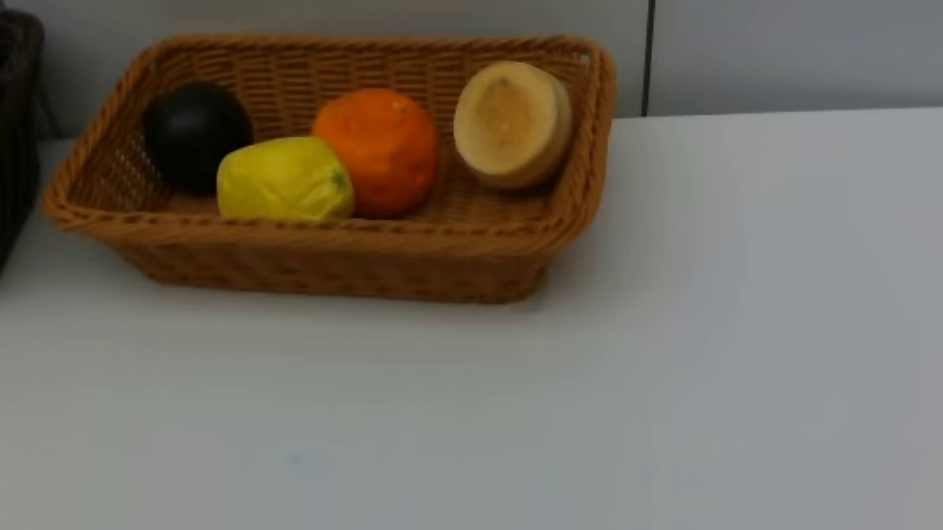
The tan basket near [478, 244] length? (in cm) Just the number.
29.8

